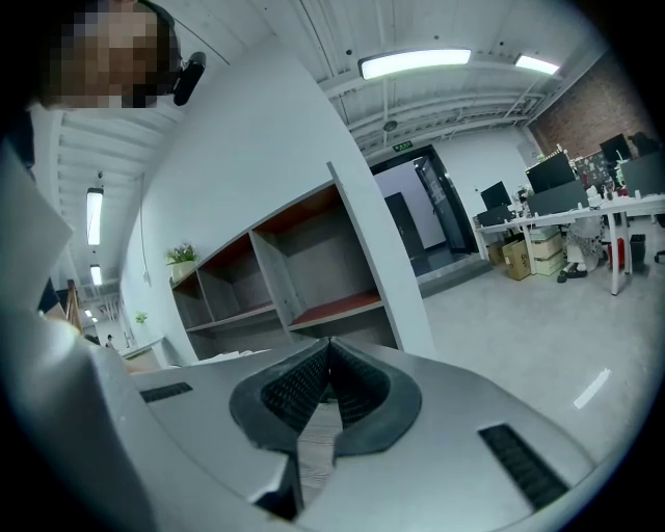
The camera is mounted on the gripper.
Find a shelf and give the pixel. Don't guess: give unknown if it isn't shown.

(312, 265)

